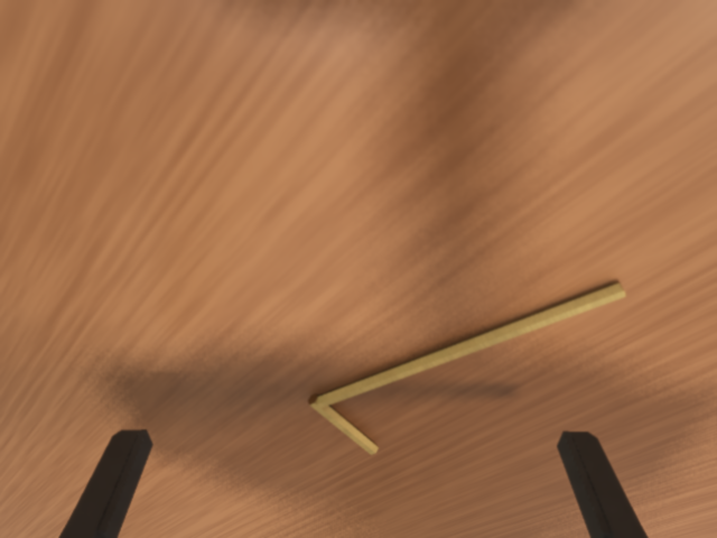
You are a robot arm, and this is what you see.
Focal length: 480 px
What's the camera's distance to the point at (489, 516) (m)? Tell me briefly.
Seen from the camera, the point at (489, 516) lies at a depth of 0.154 metres.
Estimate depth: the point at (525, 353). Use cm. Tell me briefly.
The z-distance from the camera to the point at (525, 353) is 10.2 centimetres.
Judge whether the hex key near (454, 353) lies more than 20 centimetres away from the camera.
nope
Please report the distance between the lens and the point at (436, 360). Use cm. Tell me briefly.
The depth of the point at (436, 360) is 10.1 centimetres.
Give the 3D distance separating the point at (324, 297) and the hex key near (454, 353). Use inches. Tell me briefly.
Between the point at (324, 297) and the hex key near (454, 353), the distance is 1.2 inches.
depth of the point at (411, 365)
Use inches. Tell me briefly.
From the viewpoint of this photo, the point at (411, 365) is 4.1 inches away.
